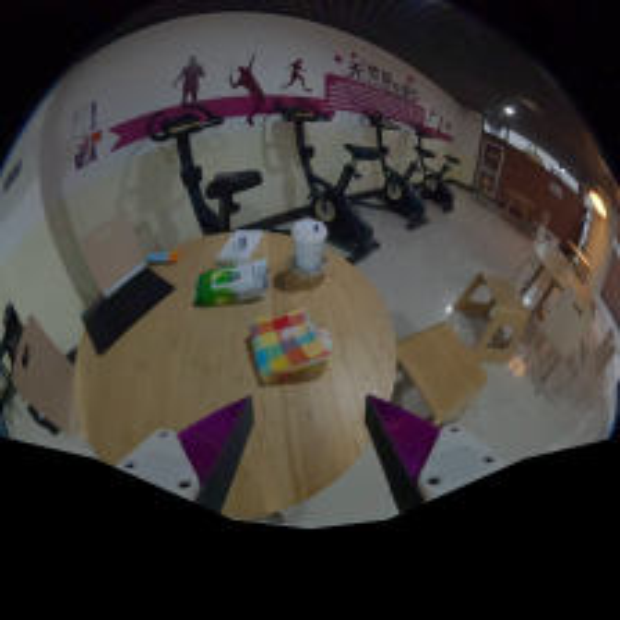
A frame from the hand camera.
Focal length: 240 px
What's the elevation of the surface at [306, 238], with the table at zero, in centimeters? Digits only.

13.9

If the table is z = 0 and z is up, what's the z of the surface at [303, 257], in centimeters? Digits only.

7.7

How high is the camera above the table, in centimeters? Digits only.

42.7

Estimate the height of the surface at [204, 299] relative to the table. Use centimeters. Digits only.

1.9

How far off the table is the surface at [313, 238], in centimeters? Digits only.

13.9

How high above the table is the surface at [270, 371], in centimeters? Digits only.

3.2

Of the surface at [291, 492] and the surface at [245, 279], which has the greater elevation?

surface at [245, 279]

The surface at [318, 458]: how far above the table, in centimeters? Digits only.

0.0

